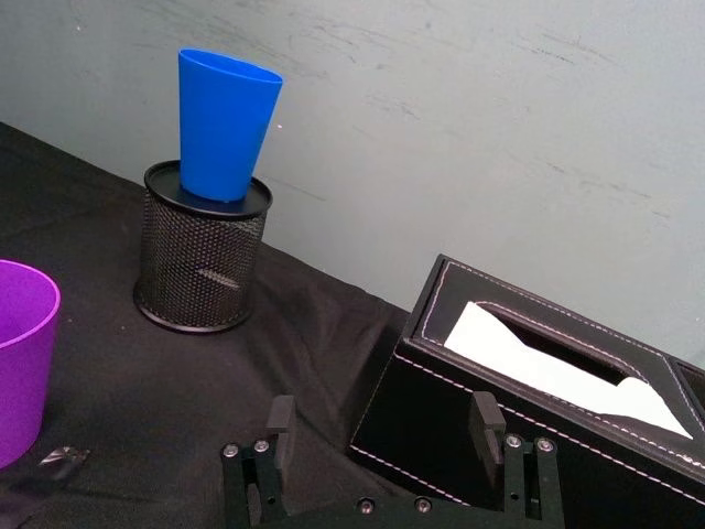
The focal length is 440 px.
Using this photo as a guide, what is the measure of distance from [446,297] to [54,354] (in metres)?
0.24

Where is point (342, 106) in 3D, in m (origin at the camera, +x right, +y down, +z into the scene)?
(-0.015, -0.245, 0.668)

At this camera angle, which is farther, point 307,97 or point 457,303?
point 307,97

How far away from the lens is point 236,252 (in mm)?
289

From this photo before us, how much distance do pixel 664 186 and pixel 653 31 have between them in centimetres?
19.5

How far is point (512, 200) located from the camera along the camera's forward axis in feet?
2.12

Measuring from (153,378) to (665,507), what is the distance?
281 millimetres

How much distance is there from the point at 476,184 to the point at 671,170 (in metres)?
0.25

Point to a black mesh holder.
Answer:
(202,254)

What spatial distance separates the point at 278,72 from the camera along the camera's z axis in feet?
2.22

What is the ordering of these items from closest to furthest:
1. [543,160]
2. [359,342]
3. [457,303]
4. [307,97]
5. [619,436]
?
[619,436]
[457,303]
[359,342]
[543,160]
[307,97]

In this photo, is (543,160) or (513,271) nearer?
(543,160)

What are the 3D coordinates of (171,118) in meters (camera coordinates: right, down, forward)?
(-0.321, -0.261, 0.768)

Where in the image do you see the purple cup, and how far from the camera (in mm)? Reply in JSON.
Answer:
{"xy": [19, 358], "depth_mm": 164}

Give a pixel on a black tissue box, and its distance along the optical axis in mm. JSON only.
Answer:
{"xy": [528, 418], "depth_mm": 209}

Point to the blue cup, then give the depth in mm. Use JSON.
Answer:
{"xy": [225, 121], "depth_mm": 254}

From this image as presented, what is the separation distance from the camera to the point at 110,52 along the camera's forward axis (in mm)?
753

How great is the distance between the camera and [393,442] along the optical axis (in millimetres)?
246

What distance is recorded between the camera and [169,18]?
0.70 m

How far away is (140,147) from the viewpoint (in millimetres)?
812

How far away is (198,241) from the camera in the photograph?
0.27 m
